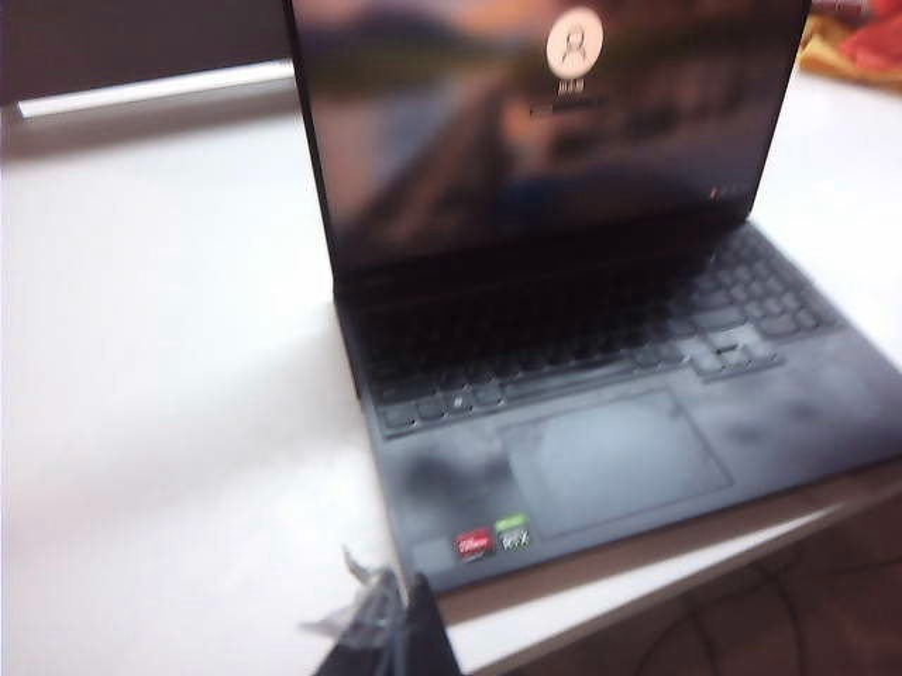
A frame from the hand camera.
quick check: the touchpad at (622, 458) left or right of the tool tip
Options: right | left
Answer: right
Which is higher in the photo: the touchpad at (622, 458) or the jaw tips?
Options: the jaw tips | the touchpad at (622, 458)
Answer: the touchpad at (622, 458)
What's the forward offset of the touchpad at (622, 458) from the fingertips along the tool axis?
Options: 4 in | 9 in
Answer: 9 in
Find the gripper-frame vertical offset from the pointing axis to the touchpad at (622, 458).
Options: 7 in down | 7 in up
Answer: 7 in down
